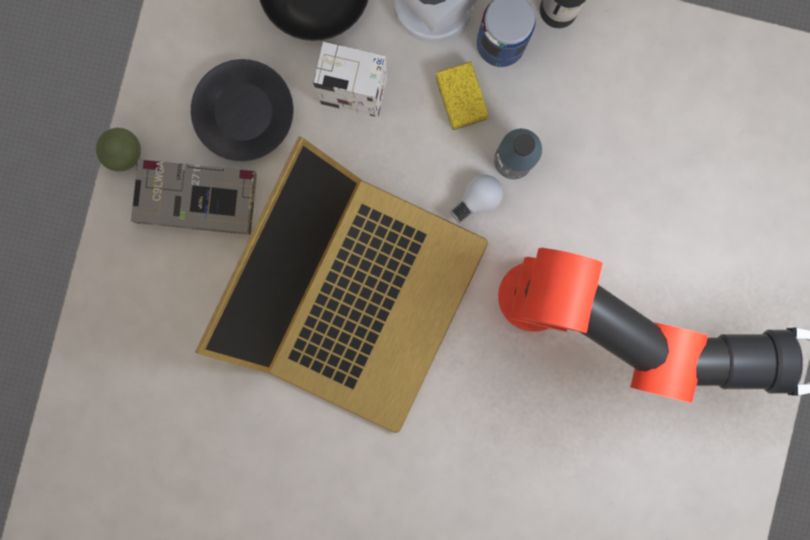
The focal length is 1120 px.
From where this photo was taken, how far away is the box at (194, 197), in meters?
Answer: 1.69 meters
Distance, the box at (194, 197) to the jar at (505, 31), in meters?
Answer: 0.53 meters
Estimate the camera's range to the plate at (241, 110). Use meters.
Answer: 1.73 meters
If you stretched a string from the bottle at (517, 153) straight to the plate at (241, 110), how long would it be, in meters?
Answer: 0.44 meters
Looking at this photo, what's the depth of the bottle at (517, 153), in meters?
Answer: 1.59 meters
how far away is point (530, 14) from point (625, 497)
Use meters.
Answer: 0.74 meters
